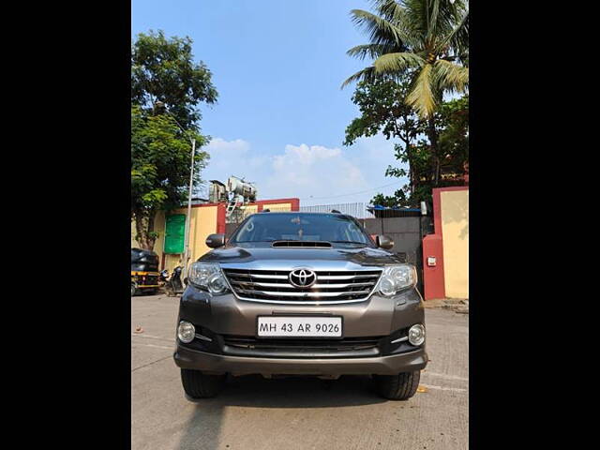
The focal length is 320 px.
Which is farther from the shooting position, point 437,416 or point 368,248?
point 368,248

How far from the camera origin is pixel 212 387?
241cm

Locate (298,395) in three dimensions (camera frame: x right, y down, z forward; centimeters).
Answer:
(-1, 132, 251)

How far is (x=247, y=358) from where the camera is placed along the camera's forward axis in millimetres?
1939

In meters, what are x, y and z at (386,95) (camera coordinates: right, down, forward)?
(3.42, -5.12, 12.80)

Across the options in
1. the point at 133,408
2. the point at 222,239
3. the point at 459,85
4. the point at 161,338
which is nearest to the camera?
the point at 133,408

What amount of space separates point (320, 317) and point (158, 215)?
522 inches

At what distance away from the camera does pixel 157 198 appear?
12117 mm

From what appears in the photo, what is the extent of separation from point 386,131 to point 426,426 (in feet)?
42.0

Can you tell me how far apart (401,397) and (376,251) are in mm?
1112

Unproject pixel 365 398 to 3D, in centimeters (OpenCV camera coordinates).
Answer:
(49, 132, 246)

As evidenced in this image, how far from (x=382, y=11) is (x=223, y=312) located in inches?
517

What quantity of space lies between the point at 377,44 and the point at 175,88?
11275mm

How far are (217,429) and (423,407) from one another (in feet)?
4.83

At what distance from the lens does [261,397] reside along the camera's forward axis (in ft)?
8.13

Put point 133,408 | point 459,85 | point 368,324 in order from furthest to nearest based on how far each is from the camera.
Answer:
1. point 459,85
2. point 133,408
3. point 368,324

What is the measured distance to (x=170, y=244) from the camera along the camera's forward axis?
13391 millimetres

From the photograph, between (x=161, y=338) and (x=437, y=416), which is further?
(x=161, y=338)

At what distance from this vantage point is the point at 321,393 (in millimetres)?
2547

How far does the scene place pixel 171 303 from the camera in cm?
907

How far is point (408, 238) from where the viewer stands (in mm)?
9055

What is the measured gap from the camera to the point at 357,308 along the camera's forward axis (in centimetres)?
202

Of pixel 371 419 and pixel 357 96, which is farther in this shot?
pixel 357 96
